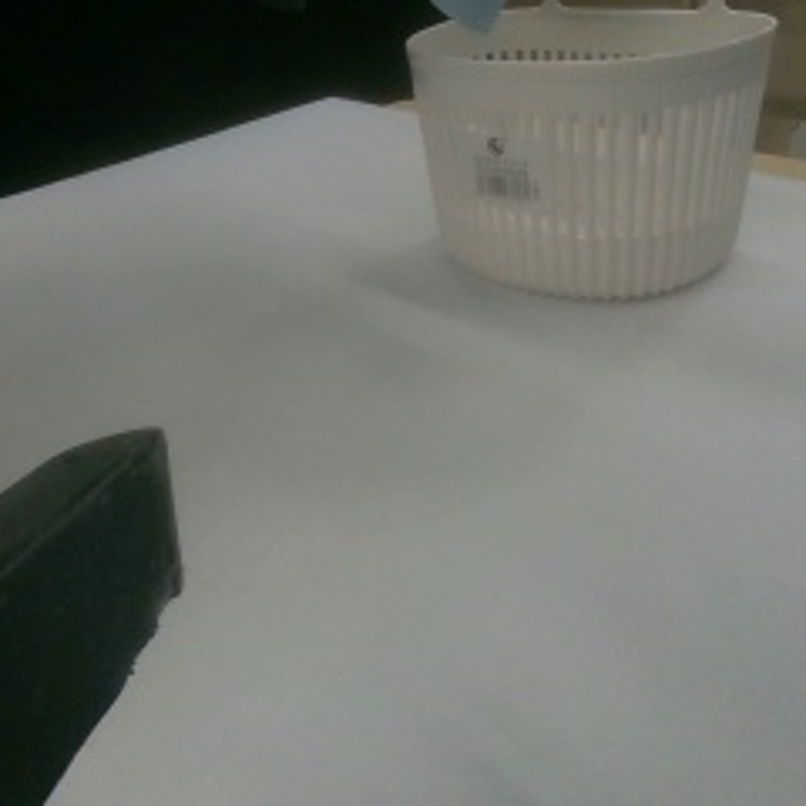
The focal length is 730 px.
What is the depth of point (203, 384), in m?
0.300
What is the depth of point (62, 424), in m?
0.285
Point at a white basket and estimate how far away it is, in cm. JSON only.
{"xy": [592, 152], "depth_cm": 29.4}
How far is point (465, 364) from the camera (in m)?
0.295
